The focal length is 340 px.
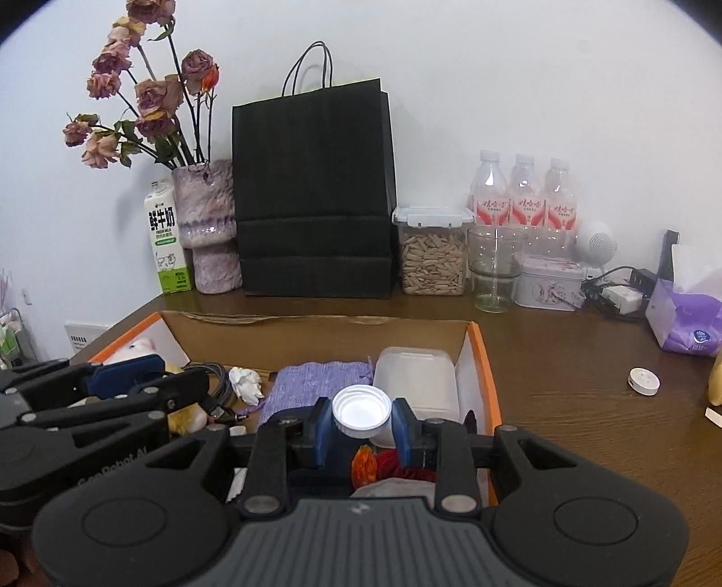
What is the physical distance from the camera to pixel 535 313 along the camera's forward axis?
1.420 feet

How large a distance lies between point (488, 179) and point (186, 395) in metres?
0.502

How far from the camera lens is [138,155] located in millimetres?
587

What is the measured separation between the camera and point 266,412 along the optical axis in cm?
26.4

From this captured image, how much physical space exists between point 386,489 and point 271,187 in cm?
46.8

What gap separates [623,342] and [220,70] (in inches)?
32.66

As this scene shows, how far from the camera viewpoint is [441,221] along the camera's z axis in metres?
0.442

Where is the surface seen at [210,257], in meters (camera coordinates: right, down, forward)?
(-0.270, -0.122, 0.546)

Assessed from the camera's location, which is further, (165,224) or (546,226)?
(165,224)

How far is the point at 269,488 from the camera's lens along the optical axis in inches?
2.44

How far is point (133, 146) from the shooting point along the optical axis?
0.424 m

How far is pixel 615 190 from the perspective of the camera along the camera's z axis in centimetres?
44.3

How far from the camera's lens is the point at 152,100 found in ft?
1.094

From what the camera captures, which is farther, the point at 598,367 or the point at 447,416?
the point at 598,367

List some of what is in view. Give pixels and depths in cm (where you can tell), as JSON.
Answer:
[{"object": "purple cloth", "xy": [315, 384], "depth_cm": 27.7}, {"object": "purple tissue pack", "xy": [682, 316]}, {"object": "clear plastic tub", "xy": [415, 375]}, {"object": "white cap", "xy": [642, 380], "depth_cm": 25.9}, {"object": "box", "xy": [484, 360], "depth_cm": 21.3}, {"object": "small white-capped bottle", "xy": [361, 413], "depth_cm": 13.8}]

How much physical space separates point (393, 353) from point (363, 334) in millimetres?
32

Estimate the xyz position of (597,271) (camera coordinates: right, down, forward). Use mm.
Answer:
(407, -95, 472)

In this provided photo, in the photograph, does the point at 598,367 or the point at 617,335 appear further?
the point at 617,335
